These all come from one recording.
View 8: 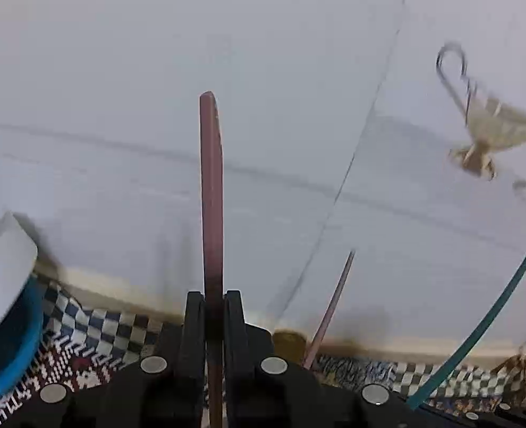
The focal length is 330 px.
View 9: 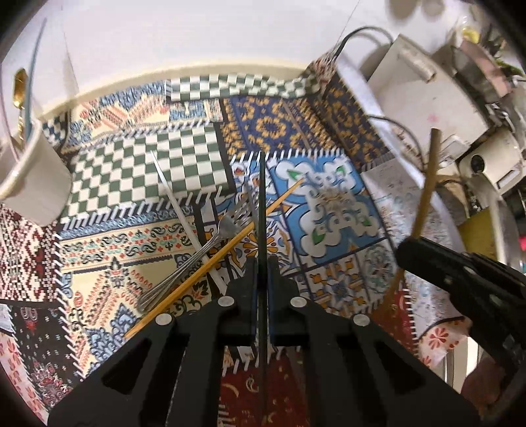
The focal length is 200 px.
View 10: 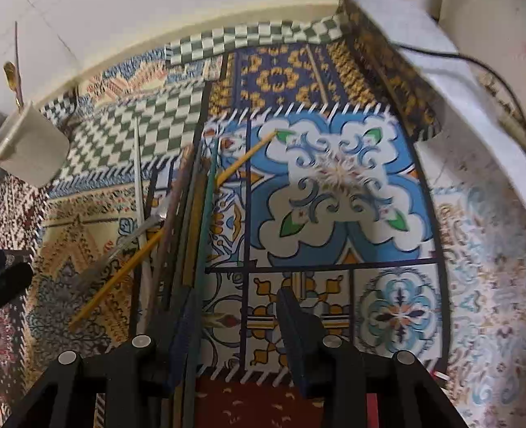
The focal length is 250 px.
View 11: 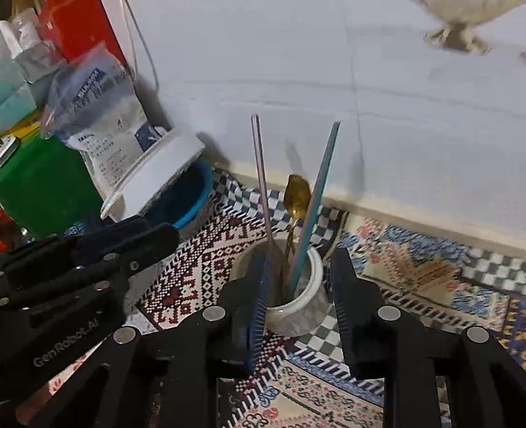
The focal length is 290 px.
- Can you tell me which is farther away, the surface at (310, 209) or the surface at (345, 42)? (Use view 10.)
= surface at (345, 42)
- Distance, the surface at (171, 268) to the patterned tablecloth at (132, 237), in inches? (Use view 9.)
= 2.0
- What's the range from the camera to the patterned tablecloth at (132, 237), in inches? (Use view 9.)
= 6.3
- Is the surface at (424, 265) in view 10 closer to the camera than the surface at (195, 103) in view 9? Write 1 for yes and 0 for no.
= 1
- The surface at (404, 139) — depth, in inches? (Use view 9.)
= 10.4
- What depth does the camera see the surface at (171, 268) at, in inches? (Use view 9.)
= 6.3
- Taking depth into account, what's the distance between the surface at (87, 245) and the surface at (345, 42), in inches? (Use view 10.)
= 14.0
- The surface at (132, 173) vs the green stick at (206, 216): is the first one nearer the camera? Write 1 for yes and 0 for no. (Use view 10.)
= 0
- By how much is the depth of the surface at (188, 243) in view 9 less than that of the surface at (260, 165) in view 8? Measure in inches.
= 2.0
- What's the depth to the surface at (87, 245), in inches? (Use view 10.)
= 7.4
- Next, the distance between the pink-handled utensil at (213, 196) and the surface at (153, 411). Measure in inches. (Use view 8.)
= 2.6
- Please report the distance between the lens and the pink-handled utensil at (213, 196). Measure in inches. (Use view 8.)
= 4.1
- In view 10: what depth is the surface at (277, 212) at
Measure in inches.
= 6.8
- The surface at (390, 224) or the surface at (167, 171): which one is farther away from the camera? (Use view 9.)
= surface at (390, 224)
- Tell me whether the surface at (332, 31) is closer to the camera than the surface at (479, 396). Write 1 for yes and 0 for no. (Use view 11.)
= 0
